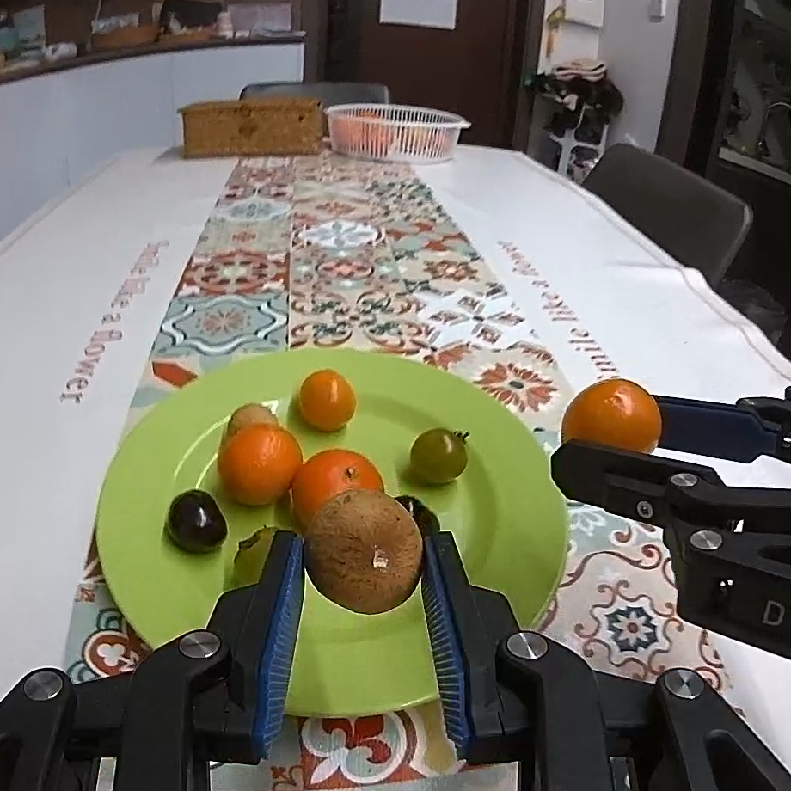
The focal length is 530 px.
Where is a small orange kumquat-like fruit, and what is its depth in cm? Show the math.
Pixel: (328, 398)
Opposite edges: (312, 429), (339, 374)
Size in the image = sqrt((339 - 312)^2 + (429 - 374)^2) = 61 px
True size ≈ 3.3 cm
Distance from the camera = focal length * true size / size in the image = 530 * 3.3 / 61 = 28.7 cm
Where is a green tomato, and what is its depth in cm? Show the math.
Pixel: (438, 456)
Opposite edges: (433, 487), (443, 427)
Size in the image = sqrt((443 - 433)^2 + (487 - 427)^2) = 61 px
True size ≈ 2.9 cm
Distance from the camera = focal length * true size / size in the image = 530 * 2.9 / 61 = 25.2 cm
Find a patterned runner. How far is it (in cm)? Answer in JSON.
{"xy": [369, 240], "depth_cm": 53.3}
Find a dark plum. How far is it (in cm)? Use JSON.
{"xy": [195, 524], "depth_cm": 21.1}
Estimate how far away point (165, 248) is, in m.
0.506
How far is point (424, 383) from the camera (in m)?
0.306
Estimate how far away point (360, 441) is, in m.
0.283
